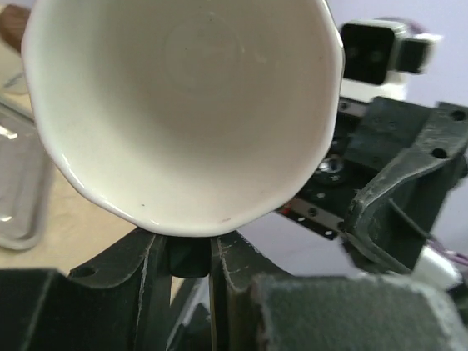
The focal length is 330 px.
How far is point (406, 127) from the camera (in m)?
0.20
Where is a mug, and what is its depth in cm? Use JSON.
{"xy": [187, 76], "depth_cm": 11.4}
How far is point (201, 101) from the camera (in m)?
0.12
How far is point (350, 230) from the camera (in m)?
0.12
